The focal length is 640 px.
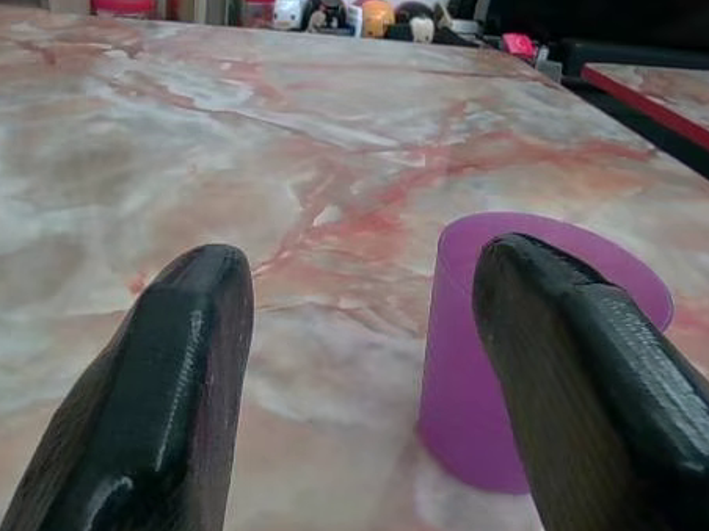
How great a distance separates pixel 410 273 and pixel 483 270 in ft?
0.810

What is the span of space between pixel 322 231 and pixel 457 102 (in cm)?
32.7

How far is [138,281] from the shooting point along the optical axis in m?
0.309

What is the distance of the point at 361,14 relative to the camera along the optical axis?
1419mm

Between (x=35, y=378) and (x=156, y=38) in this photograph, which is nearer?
(x=35, y=378)

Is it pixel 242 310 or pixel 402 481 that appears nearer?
pixel 242 310

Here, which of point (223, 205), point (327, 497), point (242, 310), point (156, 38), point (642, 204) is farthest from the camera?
point (156, 38)

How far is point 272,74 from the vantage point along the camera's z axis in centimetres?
64.2

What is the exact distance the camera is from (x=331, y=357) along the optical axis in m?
0.282

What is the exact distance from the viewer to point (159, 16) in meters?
1.157

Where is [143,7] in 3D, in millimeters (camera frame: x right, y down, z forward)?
(-382, -467, 1082)

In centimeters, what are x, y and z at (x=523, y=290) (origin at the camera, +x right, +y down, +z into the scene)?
(2.3, 0.3, 8.7)

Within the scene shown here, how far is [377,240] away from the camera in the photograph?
37.7cm

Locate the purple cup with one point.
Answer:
[465,376]

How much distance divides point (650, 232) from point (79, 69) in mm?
514

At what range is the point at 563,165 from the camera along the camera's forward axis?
52.8 cm

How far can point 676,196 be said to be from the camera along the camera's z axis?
1.657 feet

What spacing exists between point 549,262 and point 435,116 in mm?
525
